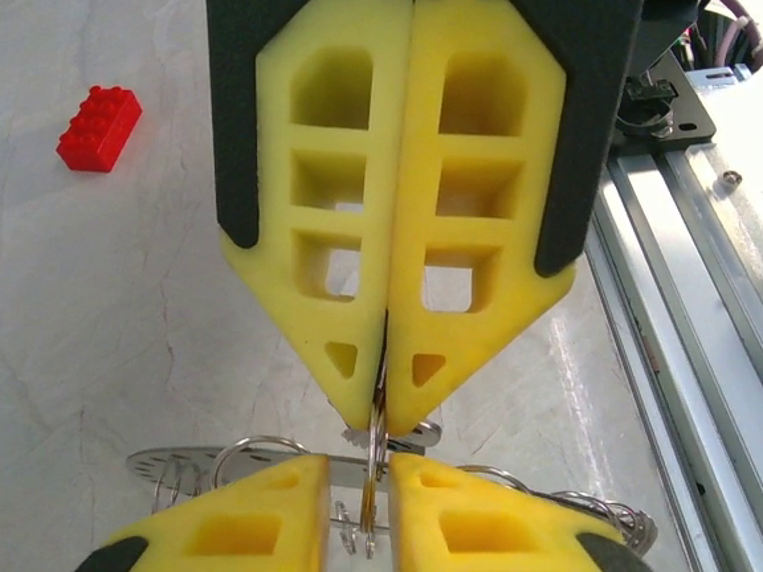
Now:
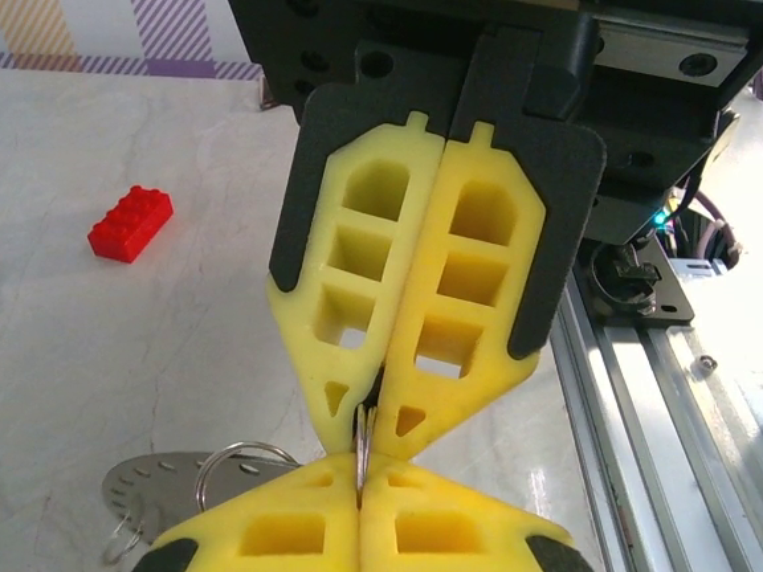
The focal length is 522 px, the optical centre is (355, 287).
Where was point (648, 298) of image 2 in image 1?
[664, 118]
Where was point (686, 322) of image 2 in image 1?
[707, 139]
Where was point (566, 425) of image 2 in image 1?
[584, 265]
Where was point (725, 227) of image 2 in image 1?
[749, 24]
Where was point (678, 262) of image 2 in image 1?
[696, 74]
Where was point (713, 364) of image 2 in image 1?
[737, 179]
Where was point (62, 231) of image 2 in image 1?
[30, 149]
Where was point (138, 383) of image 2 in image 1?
[143, 291]
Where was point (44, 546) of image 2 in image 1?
[89, 454]
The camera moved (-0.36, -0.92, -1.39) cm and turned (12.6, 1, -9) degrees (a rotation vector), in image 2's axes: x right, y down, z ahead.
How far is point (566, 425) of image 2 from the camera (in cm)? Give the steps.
Same point in image 1: (584, 265)
Lens distortion: small
Without the rotation = (584, 265) rotated by (-12.6, -1, 9) degrees = (570, 416)
Shift in y = 416 − 425 = -9 px, too small to triangulate
Estimated depth ≈ 30.0 cm
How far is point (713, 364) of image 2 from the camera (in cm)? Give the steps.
Same point in image 1: (737, 179)
Lens distortion: small
Without the rotation = (737, 179) rotated by (-12.6, -1, 9) degrees = (723, 354)
Shift in x = 723 − 713 = 10 px
Pixels from centre = 723 − 355 = 368 px
Depth = (focal length × move right − pixels from centre × move ahead) / shift = (522 × (-0.36) − 368 × (-1.39)) / 10 = (-187.92 − (-511.52)) / 10 = 323.6 / 10 = 32.4 cm
